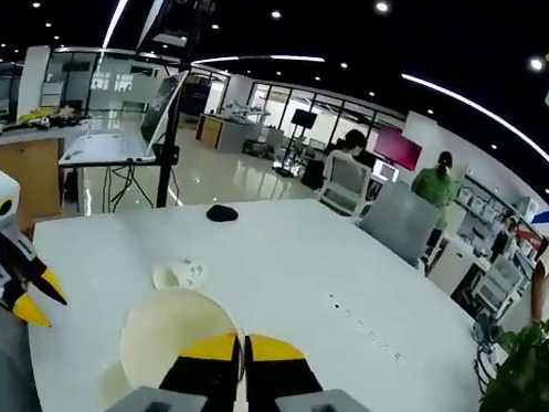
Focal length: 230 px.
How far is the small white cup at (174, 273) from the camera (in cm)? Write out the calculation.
Physical size ~ 9.8 cm
Edge pixels: (152, 273), (207, 274)
Size in pixels = sqrt((207 - 152)**2 + (274 - 273)**2) = 55 px
Depth = focal length * physical size / size in pixels = 230 * 9.8 / 55 = 41.0 cm
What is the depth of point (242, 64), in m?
5.30
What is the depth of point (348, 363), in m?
0.34
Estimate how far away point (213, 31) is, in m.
3.73
